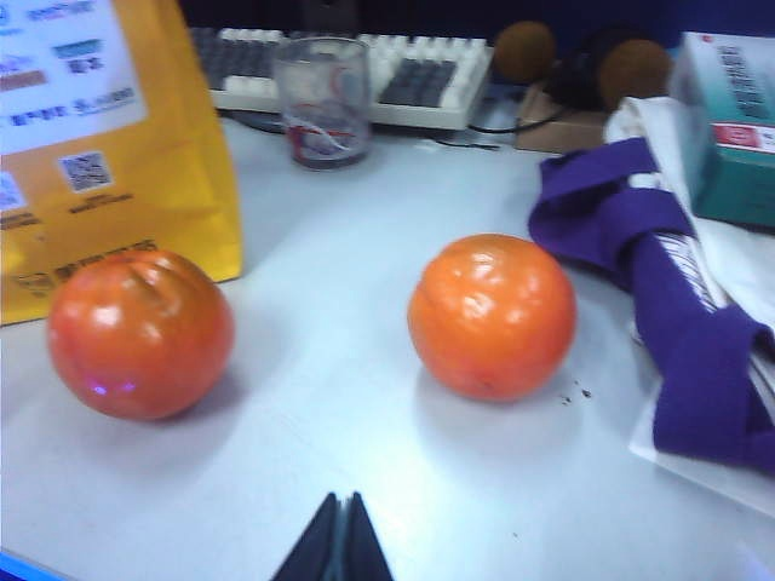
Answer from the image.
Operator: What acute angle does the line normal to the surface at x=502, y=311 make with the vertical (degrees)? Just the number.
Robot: 37
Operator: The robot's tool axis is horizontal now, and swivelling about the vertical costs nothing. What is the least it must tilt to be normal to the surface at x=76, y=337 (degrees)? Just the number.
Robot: 36
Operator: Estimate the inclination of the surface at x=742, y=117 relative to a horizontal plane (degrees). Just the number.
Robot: 9
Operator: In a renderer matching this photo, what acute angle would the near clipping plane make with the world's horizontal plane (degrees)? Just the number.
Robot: 52
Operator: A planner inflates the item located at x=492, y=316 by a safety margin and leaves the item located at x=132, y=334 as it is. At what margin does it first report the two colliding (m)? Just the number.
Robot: 0.082
